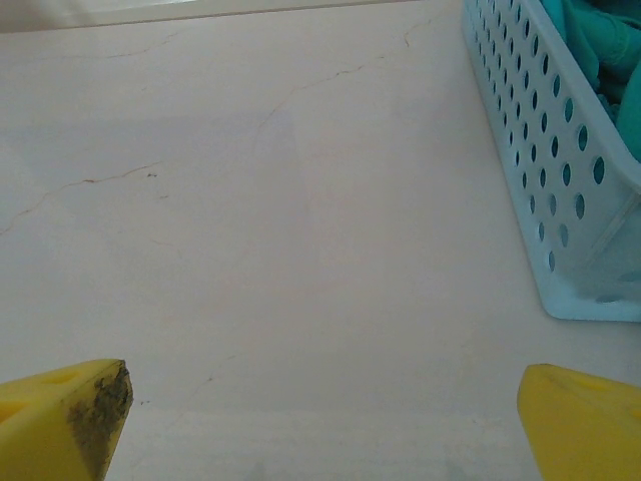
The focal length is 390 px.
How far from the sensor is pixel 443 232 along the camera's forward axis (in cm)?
19.3

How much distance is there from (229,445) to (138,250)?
114 millimetres

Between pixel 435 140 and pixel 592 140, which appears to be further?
pixel 435 140

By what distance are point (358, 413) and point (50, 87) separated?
35.8 cm

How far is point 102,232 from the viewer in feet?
0.717

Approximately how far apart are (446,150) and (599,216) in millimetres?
124

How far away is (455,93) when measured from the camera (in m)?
0.262

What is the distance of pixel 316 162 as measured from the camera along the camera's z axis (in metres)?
0.234

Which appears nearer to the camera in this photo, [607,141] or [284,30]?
[607,141]

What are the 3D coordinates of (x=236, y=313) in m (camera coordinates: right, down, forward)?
(-0.037, 0.033, 0.178)

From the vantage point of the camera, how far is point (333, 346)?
6.45 inches

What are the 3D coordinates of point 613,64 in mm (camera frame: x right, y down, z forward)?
(135, -81, 179)

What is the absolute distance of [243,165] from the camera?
0.788ft

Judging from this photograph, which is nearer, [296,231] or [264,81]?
[296,231]

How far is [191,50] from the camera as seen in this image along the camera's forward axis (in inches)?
13.45

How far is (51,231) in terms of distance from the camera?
0.223 meters

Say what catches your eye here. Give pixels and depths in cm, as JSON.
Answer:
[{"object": "pale blue basket", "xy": [561, 170], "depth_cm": 13.7}]

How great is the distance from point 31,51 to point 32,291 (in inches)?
11.99
